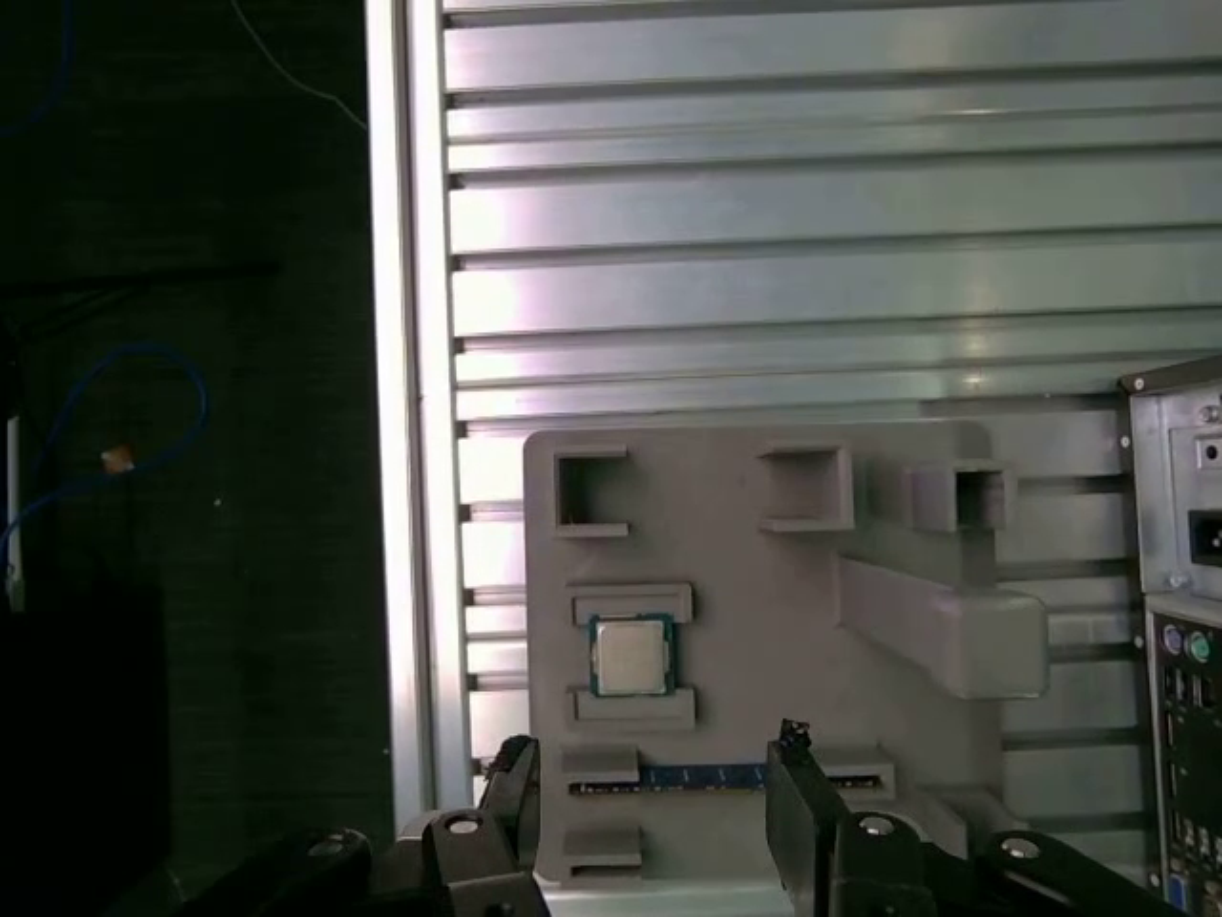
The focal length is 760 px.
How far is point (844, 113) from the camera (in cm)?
36.5
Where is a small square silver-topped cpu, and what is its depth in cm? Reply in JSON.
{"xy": [631, 648], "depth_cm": 33.9}
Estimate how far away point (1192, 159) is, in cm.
36.2
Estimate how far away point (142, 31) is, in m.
1.257
